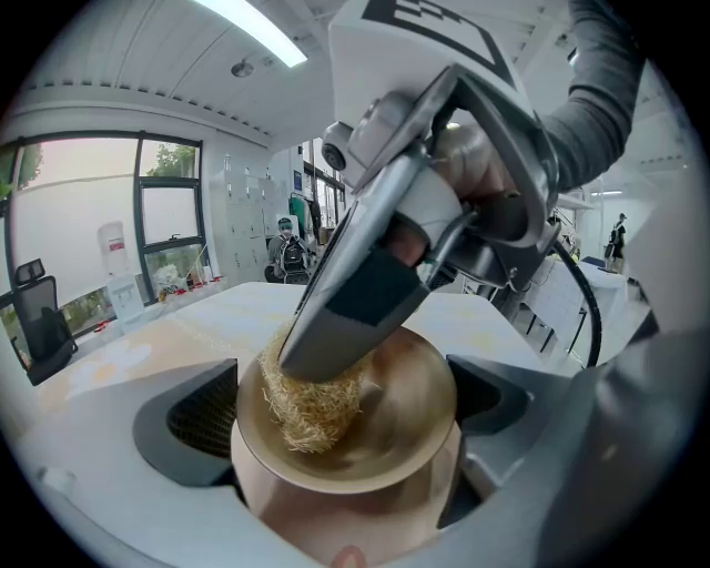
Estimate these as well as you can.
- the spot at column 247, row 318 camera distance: 0.25 m
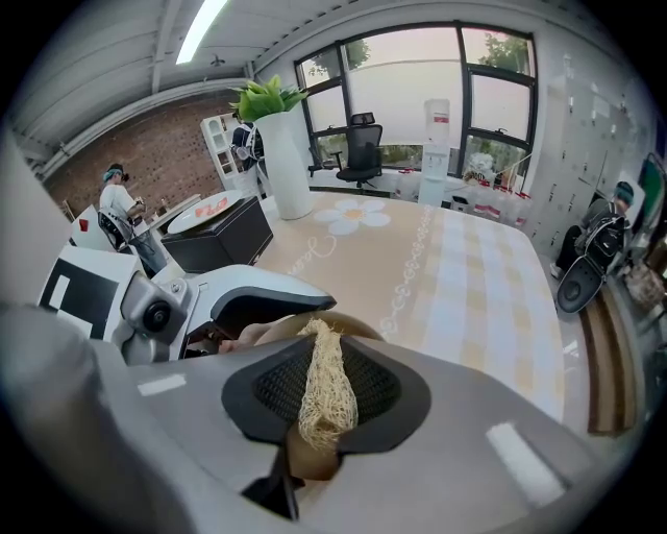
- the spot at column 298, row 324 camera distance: 0.14 m
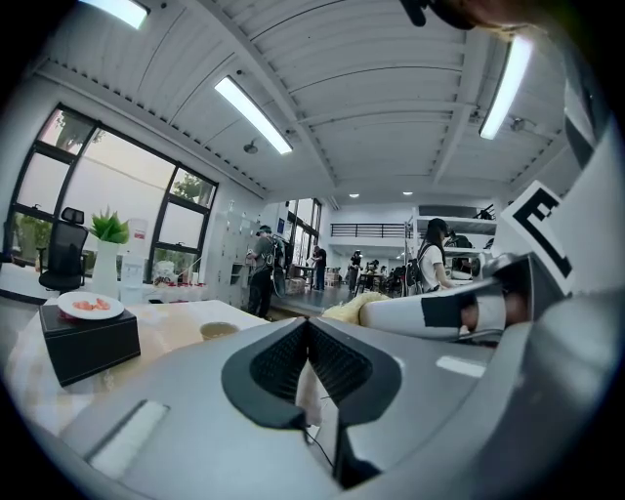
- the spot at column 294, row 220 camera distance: 5.09 m
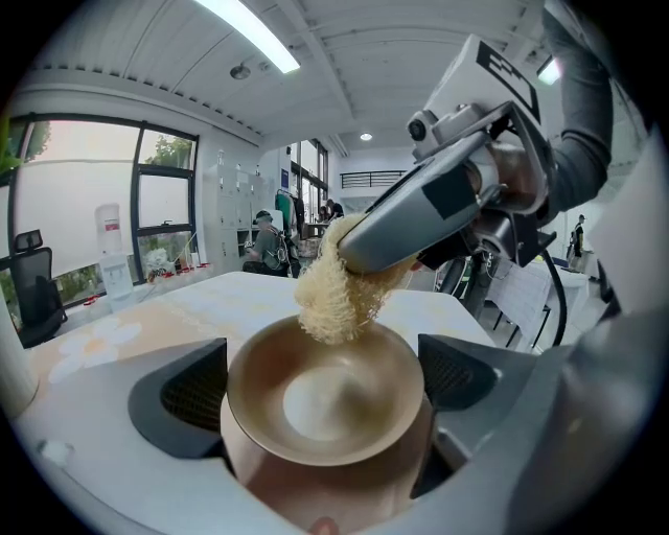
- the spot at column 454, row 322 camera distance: 0.19 m
